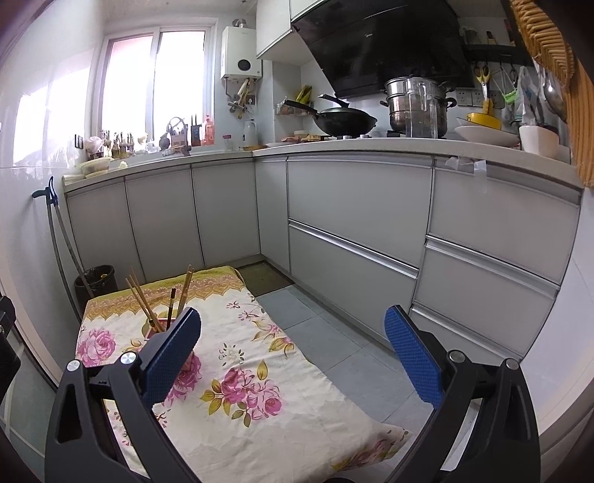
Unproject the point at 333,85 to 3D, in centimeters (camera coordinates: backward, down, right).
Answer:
(-117.6, -101.4, 25.6)

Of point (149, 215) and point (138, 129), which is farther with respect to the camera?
point (138, 129)

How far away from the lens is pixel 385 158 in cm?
61.0

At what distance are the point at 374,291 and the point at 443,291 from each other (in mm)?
275

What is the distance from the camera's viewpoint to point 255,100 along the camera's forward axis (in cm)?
167.6

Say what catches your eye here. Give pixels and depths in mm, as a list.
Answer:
- chopsticks [143,301]: 414 mm

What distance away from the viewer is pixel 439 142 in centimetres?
43.5

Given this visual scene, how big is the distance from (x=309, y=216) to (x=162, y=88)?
1714mm

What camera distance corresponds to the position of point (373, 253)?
0.75 metres

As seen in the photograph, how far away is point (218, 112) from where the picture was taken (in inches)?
62.45

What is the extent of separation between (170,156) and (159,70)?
2.952 ft

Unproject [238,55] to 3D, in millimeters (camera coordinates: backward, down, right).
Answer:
(-1336, -1540, -441)

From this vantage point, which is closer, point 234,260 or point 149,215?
point 149,215

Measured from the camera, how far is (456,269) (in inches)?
19.35

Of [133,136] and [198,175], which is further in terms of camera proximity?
[133,136]

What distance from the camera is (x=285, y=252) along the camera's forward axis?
4.194 ft

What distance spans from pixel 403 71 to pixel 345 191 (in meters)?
0.81

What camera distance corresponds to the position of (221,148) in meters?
1.69
